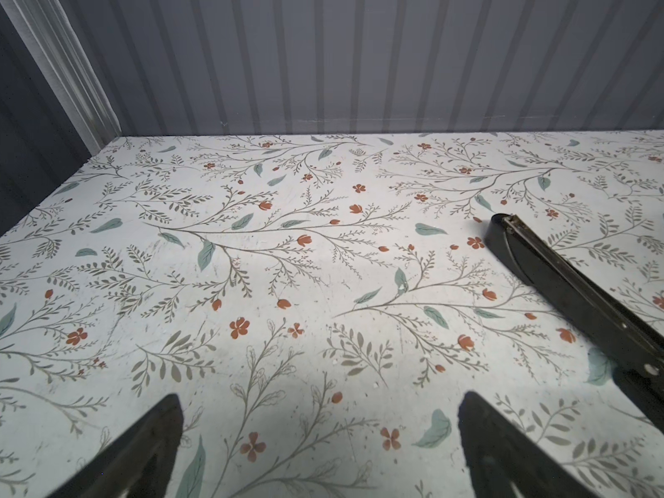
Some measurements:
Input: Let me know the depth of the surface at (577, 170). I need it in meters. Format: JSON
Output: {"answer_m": 0.378}
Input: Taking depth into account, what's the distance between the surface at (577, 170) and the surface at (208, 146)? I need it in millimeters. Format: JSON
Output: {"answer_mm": 518}
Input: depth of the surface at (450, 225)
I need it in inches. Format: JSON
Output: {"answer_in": 12.0}
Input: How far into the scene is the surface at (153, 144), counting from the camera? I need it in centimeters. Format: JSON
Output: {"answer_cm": 43.1}
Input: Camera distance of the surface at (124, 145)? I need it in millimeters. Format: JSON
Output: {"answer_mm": 431}
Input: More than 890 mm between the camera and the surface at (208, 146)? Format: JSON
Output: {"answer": false}
